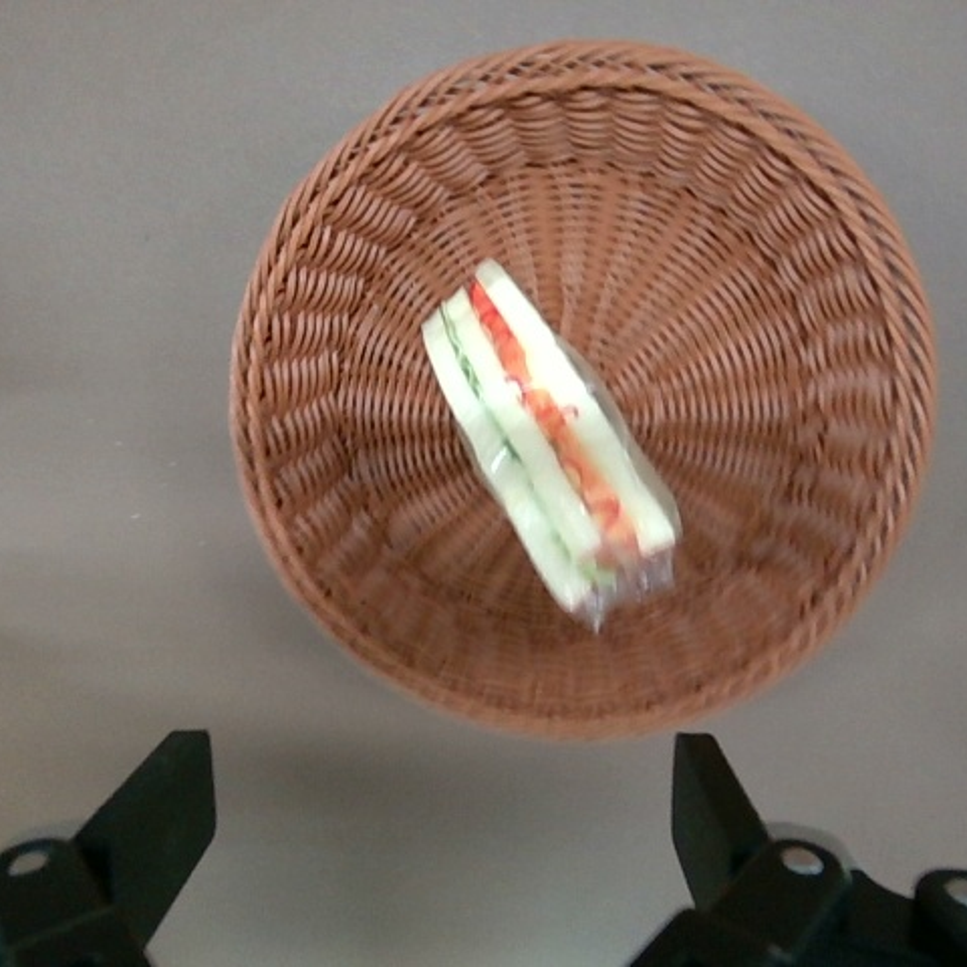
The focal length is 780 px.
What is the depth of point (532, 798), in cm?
43.7
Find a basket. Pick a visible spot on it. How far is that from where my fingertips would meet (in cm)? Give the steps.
Where the fingertips would meet: pixel (449, 744), depth ≈ 16.3 cm
Basket: pixel (341, 262), depth ≈ 33.3 cm
Forward = object depth - fingertip depth = 33.3 - 16.3 = 17.0 cm
Right of the fingertips ≈ -5.9 cm
Down from the fingertips ≈ -15.1 cm
Total distance = √(forward² + right² + down²) = √(17.0² + (-5.9)² + (-15.1)²) = 23.5 cm
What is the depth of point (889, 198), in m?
0.345
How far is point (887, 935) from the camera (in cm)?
9.7
